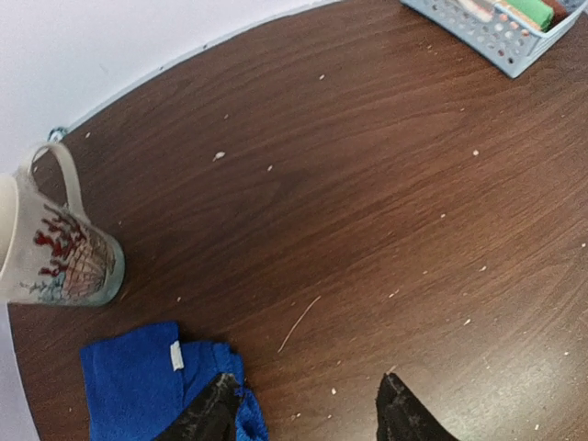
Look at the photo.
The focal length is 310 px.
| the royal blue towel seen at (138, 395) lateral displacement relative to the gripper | left 13.5cm |
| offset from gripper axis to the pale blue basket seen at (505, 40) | right 22.5cm, up 17.7cm |
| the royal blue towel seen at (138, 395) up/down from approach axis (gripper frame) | down 12.0cm |
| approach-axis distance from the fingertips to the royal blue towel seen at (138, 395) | 6.6cm |
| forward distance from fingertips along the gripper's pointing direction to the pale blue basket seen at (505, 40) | 25.5cm |
